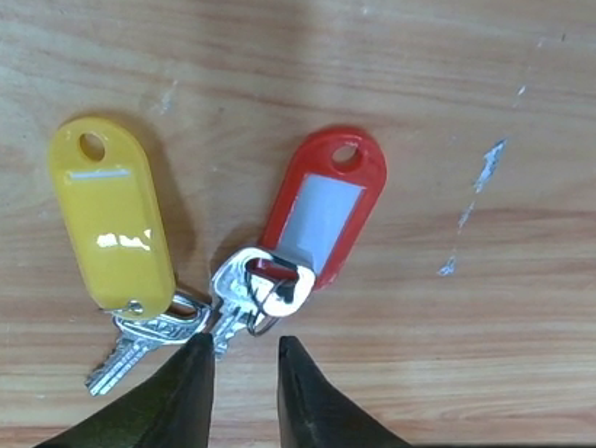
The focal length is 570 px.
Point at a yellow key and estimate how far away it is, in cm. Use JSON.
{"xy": [101, 170], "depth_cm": 11.7}
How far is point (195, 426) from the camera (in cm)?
12.3
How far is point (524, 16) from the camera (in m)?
0.11
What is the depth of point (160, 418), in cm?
9.0
